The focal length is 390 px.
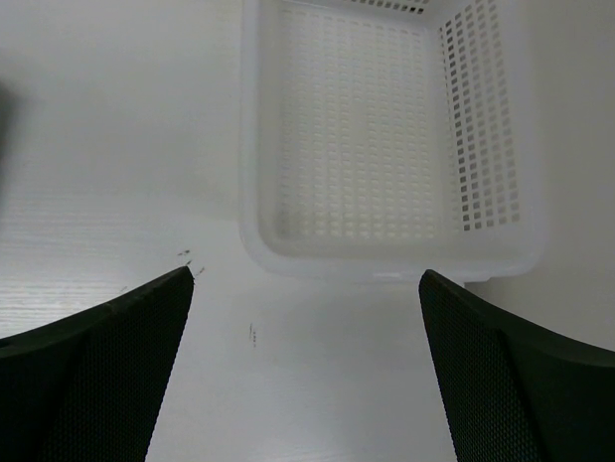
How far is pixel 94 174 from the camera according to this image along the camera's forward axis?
0.357m

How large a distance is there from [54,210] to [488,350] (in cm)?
37.0

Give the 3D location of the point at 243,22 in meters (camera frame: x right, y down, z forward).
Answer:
(-0.051, -0.167, 0.308)

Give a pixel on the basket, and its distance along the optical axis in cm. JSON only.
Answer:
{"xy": [390, 261], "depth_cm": 31.4}

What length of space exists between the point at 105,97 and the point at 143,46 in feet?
0.223

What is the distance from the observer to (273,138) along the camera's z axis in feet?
1.320

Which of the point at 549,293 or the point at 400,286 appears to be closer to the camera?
the point at 549,293

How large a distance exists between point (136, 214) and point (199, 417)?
0.191 m

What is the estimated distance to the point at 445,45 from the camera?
1.502 feet

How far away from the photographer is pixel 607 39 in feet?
0.971

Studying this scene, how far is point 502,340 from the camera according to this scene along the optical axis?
0.083m

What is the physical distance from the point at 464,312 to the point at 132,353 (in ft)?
0.300

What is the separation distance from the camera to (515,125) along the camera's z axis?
35.5cm

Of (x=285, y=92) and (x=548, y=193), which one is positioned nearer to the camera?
(x=548, y=193)

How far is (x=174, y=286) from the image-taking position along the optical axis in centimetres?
13.6

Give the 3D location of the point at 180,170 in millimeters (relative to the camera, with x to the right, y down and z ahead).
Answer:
(-123, -59, 377)

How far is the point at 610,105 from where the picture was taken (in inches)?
11.67
